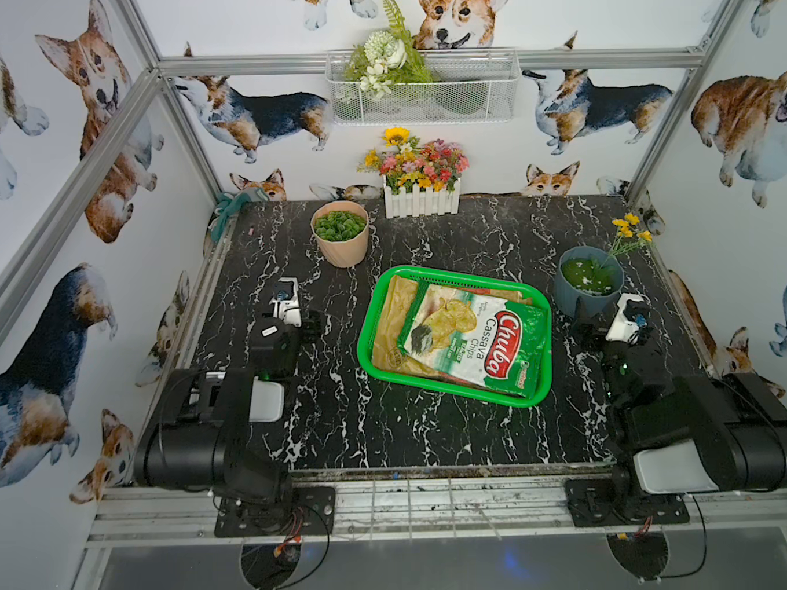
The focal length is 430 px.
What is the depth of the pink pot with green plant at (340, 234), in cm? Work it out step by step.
Edge pixels: (340, 201), (340, 266)
Real size ≈ 16.3 cm
Size in the image = 266 - 201 = 65 px
Depth = focal length × real size / size in the image = 430 × 16.3 / 65 = 107.8 cm
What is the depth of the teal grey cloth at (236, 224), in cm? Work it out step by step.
Edge pixels: (209, 224), (264, 224)
Real size ≈ 15.5 cm
Size in the image = 264 - 209 = 55 px
Depth = focal length × real size / size in the image = 430 × 15.5 / 55 = 121.2 cm
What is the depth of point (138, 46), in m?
0.884
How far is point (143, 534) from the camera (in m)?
0.735
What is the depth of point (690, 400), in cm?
51.1
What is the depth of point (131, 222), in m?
0.855
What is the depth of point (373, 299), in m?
0.924
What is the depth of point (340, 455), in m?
0.816
